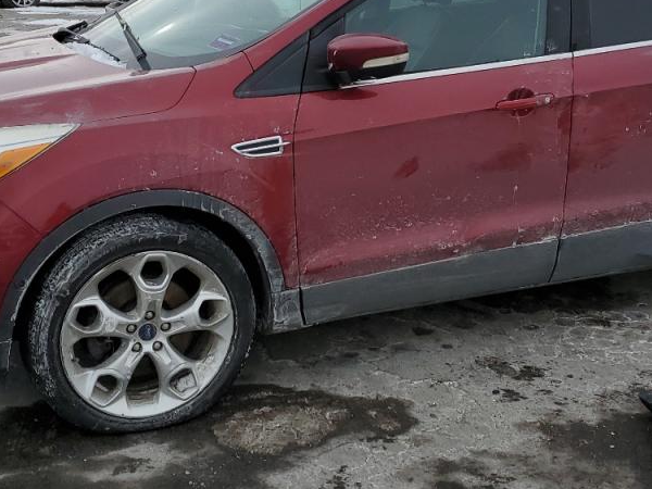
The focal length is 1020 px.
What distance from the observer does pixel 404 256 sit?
12.7ft

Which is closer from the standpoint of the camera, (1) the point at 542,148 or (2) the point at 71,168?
(2) the point at 71,168

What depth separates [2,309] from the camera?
3.31m

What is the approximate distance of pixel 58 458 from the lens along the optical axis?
341 cm

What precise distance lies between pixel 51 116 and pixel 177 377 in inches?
39.2

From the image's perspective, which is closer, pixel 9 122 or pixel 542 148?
pixel 9 122

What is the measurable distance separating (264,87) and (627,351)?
1.93 m

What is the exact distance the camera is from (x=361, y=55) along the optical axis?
3.50 meters

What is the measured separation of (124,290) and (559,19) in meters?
2.00

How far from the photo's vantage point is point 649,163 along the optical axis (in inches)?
167

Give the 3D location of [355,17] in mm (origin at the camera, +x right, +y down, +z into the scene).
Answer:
(110, -829, 3693)

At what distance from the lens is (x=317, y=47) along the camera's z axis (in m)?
3.63

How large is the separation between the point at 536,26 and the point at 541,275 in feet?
3.31

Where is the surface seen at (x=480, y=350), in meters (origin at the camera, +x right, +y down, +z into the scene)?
(0.64, 0.44, 4.27)

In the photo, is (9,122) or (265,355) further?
(265,355)

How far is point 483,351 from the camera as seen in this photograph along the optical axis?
426cm

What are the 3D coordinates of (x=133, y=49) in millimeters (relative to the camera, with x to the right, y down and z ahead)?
(-750, -760, 3952)

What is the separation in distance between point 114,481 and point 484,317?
1968 millimetres

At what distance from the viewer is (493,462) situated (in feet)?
11.2

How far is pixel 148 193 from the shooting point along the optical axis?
132 inches

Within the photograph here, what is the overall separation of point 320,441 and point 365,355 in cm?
73
